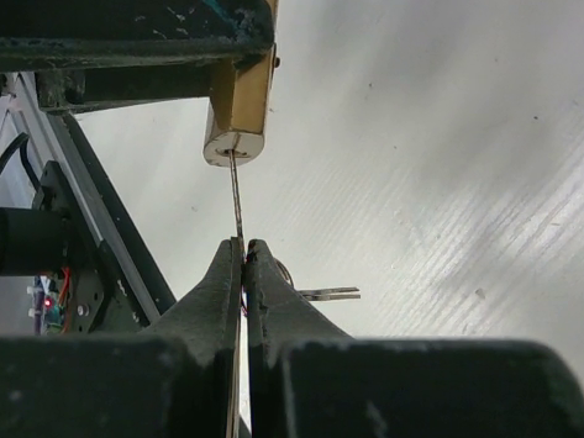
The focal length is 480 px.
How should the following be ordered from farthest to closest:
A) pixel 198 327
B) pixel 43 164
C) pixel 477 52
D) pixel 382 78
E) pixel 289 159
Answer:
pixel 43 164, pixel 289 159, pixel 382 78, pixel 477 52, pixel 198 327

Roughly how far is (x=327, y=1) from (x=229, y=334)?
221 millimetres

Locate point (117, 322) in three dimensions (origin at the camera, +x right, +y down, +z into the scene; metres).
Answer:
(-0.139, 0.082, 0.377)

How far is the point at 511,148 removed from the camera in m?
0.19

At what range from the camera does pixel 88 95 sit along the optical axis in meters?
0.17

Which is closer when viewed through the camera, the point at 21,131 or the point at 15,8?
the point at 15,8

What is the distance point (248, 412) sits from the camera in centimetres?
6.2

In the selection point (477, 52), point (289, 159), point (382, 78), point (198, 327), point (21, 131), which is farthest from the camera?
point (21, 131)

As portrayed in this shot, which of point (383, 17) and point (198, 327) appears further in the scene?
point (383, 17)

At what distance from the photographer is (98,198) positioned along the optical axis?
423mm

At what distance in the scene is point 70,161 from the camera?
0.47 m

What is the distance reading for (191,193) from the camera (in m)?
0.33

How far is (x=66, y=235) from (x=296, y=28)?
28.9 centimetres

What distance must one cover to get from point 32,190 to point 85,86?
43.6 centimetres

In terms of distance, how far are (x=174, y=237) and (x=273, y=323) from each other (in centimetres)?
26.4

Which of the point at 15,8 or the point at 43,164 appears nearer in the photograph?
the point at 15,8

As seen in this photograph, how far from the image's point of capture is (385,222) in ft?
0.73

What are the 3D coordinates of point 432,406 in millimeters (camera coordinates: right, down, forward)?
(9, 12, 33)

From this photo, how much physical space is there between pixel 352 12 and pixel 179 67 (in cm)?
11.3

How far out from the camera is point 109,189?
41.2 cm

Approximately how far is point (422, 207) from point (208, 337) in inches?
6.02

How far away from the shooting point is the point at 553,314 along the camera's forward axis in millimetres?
176

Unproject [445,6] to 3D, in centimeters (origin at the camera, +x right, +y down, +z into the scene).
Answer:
(6.6, -9.2, 20.8)
